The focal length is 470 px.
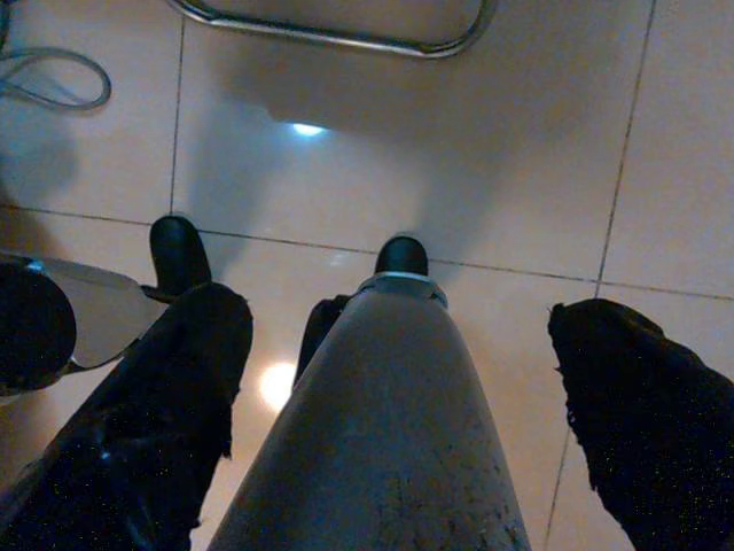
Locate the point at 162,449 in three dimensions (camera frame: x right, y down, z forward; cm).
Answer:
(-2.8, 2.5, 6.4)

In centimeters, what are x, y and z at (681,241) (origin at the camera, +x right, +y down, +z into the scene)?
(38.6, -3.5, 56.9)

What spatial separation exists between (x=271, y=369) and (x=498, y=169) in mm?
389

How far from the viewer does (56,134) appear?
0.59m

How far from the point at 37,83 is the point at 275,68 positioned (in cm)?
30.2

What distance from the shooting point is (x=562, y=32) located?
53.5 cm

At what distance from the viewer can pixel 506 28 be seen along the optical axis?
0.53m

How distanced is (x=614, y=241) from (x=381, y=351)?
0.52 metres

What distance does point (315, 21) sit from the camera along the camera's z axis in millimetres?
542

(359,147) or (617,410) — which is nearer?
(617,410)

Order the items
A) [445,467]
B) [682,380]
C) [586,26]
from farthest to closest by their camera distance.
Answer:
[586,26] > [445,467] > [682,380]

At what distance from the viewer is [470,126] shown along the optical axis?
0.55 meters

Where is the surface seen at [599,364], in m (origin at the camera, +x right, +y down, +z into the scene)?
(0.042, 0.017, 0.084)

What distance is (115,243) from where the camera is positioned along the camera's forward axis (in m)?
0.61

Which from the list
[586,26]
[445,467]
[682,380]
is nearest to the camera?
[682,380]

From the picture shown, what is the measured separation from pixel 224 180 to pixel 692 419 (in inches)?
22.97

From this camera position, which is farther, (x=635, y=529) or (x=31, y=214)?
(x=31, y=214)

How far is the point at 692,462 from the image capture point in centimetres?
6.3

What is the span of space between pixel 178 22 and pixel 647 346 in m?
0.63

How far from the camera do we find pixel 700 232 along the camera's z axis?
566mm

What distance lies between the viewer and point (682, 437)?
2.57 inches

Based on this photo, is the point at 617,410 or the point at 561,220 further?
the point at 561,220
